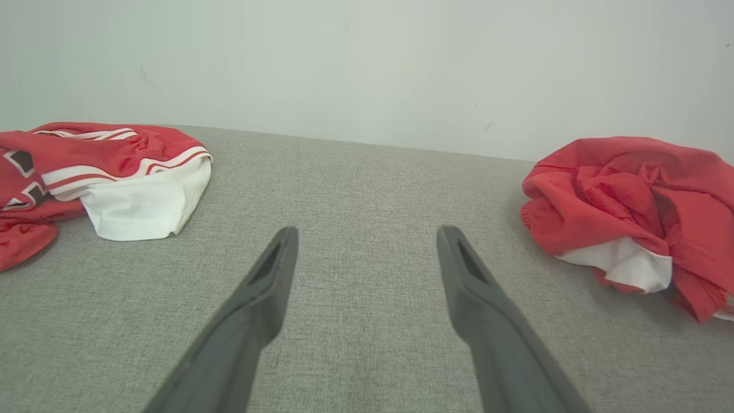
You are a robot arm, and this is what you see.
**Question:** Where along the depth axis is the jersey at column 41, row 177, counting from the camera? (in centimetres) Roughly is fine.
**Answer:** 24 cm

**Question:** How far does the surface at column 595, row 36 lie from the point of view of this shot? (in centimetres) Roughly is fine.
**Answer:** 58 cm

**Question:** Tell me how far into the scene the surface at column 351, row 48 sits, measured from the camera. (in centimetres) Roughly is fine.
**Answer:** 58 cm

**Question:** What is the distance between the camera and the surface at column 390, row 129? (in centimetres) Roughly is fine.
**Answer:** 64 cm

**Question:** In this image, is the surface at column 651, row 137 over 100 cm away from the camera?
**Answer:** no

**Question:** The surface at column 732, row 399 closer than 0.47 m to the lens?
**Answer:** yes

